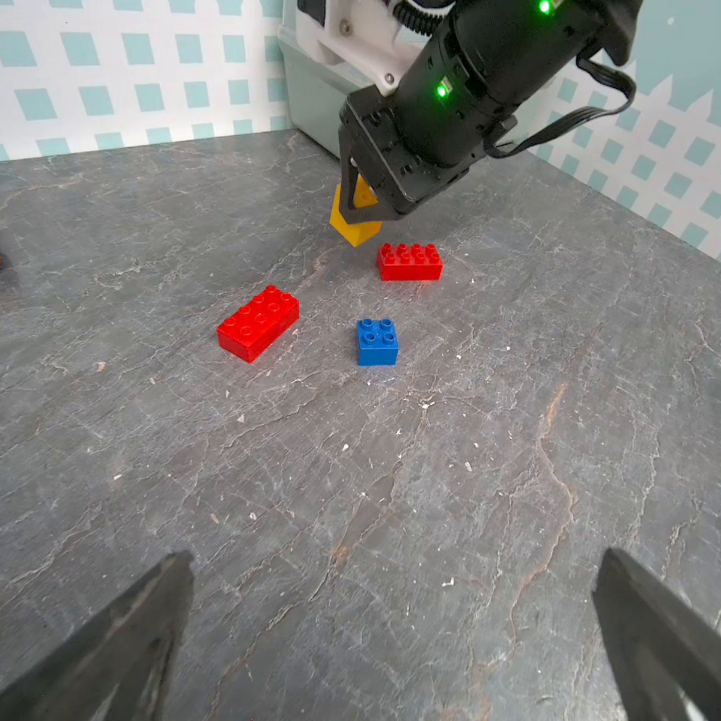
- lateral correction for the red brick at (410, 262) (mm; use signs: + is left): -20
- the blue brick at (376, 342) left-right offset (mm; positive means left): 12
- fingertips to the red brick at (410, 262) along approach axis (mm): 340
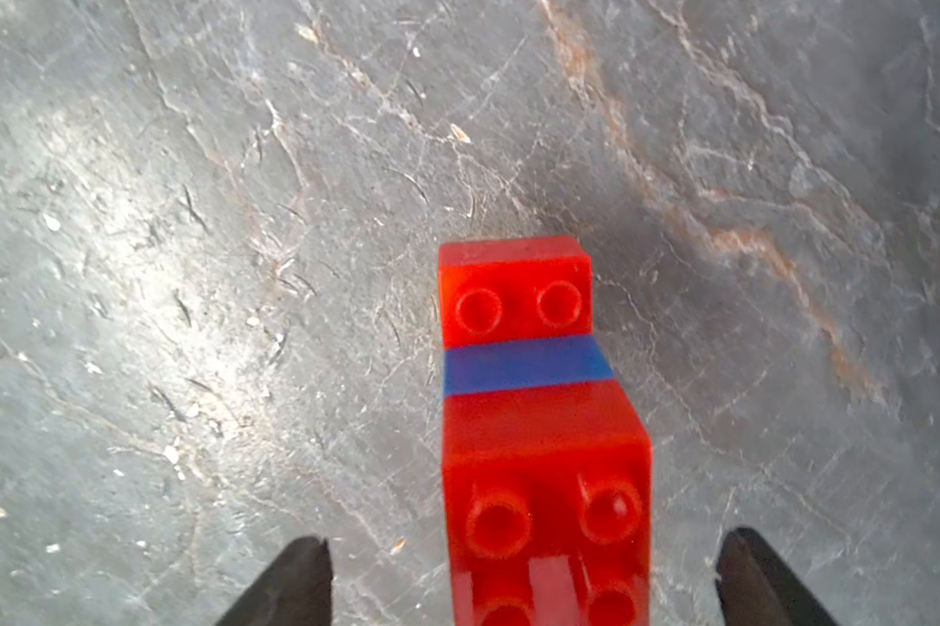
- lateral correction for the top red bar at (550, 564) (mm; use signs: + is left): -4
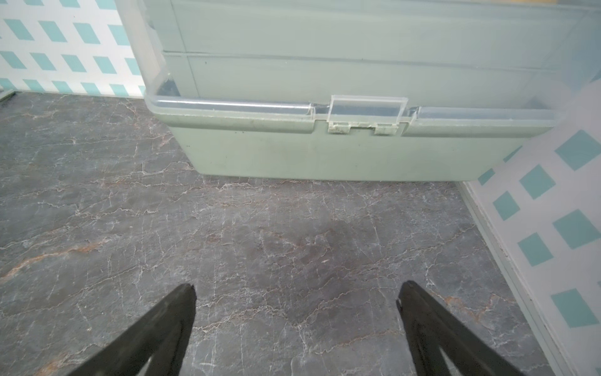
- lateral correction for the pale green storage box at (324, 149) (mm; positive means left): -31
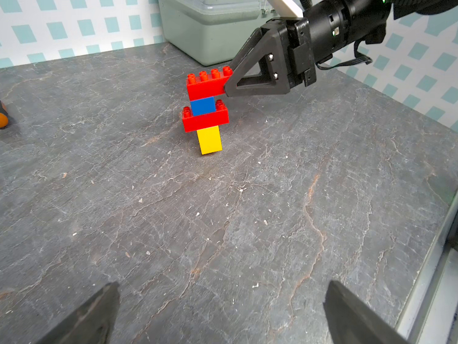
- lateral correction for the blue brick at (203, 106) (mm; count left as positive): 23
